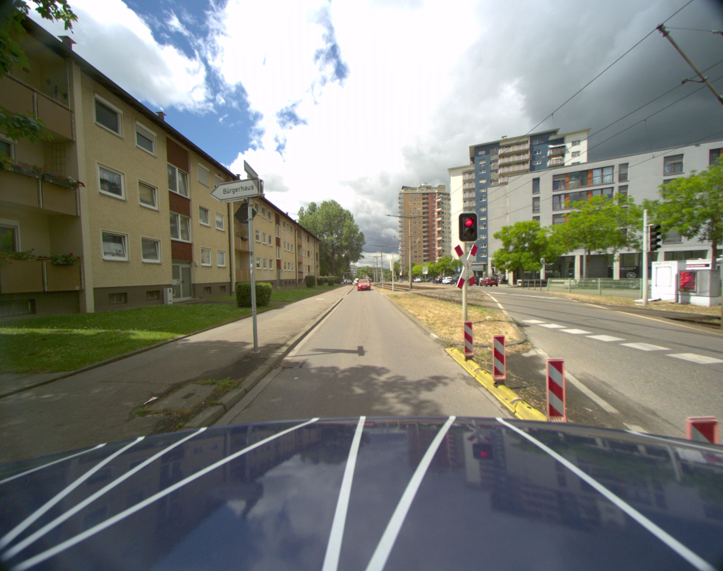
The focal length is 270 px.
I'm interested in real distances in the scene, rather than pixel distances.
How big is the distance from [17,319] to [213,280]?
10481mm

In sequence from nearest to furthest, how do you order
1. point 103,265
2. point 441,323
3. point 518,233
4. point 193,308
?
point 441,323 → point 103,265 → point 193,308 → point 518,233

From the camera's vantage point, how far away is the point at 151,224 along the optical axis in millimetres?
13537

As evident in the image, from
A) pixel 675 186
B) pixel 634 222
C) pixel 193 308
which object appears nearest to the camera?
pixel 193 308

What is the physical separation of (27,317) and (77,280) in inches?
67.7

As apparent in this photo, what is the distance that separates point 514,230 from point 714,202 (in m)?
17.1

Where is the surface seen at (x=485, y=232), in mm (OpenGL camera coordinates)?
(36643, 15758, -78383)

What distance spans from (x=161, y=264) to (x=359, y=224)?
6124cm

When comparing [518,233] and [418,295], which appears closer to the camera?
[418,295]

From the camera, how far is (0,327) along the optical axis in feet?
24.4

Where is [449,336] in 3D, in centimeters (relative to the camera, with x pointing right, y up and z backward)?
(220, -127, -664)

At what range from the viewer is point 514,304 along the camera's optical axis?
14.2 metres

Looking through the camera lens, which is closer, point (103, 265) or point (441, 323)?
point (441, 323)

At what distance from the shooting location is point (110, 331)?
7371mm

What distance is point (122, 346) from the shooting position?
610 centimetres

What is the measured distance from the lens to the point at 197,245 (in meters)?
17.1

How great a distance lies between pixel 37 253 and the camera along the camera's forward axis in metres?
9.67

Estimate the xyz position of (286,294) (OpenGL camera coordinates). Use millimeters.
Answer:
(-6470, -765, -22732)

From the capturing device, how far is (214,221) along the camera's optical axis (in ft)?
62.6

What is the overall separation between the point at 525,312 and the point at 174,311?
15.4 meters

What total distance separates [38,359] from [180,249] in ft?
39.5

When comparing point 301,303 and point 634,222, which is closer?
point 301,303

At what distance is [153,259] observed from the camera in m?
14.1
